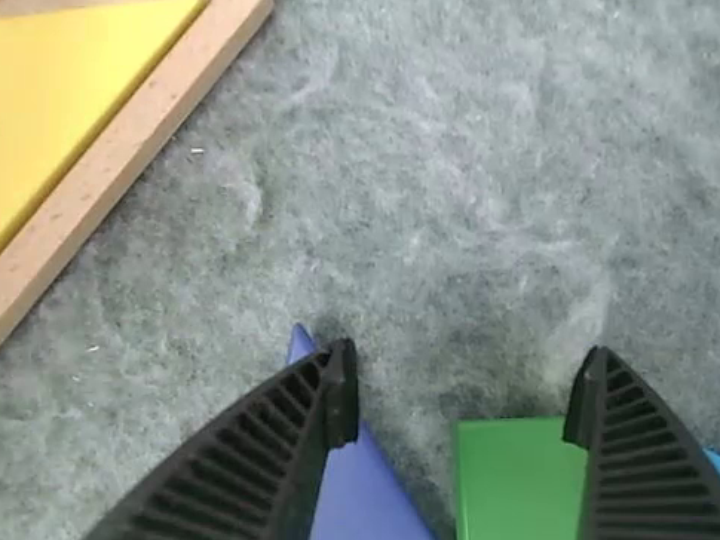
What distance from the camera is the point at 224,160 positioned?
0.588 feet

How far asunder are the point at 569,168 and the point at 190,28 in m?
0.106

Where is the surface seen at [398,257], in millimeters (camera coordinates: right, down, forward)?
(10, -3, 175)

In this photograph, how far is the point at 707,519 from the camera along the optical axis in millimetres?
85

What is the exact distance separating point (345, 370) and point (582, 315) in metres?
0.077

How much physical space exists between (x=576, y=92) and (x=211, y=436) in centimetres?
13.1

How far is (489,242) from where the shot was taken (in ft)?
0.571

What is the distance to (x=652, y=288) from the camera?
17.1 cm

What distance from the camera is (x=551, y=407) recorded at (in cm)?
17.0

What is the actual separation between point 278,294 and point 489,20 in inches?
3.66

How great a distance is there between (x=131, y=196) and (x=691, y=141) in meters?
0.148

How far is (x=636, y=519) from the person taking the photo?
0.086m

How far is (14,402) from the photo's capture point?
0.176 metres

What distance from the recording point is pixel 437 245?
0.573 ft

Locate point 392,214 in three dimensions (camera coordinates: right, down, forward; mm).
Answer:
(9, -15, 176)

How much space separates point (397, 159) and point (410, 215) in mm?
16

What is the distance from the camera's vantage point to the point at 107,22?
0.564 feet

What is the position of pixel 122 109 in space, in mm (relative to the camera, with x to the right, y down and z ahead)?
(-61, -41, 175)
